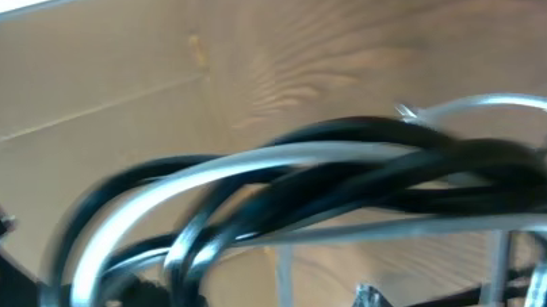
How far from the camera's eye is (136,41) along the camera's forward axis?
0.88m

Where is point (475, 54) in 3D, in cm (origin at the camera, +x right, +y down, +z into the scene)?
(10.8, -5.3, 23.7)

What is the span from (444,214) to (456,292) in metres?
0.27

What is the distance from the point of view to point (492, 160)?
0.10 m

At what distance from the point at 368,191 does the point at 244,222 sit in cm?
2.8

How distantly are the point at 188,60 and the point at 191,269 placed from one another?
2.783ft

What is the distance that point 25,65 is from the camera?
2.692ft

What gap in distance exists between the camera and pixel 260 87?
0.61 metres

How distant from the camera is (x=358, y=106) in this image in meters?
0.38

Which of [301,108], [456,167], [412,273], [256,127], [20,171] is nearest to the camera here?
[456,167]

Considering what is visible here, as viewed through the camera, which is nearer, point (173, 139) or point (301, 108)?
point (301, 108)

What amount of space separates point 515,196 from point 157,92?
33.46 inches

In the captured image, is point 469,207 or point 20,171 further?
point 20,171

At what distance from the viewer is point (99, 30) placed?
2.821ft

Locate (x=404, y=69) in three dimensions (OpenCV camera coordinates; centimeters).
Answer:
(8.9, -5.7, 30.1)

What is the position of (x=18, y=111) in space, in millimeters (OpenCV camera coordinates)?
(-476, -78, 816)

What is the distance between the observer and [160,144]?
2.908ft

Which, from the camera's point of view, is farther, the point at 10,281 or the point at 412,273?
the point at 412,273

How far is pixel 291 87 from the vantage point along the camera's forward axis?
1.648ft

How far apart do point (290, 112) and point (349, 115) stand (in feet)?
0.49

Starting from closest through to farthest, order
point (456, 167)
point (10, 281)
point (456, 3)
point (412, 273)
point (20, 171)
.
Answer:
point (456, 167)
point (10, 281)
point (456, 3)
point (412, 273)
point (20, 171)

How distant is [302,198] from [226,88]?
717 millimetres

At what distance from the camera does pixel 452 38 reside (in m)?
0.25
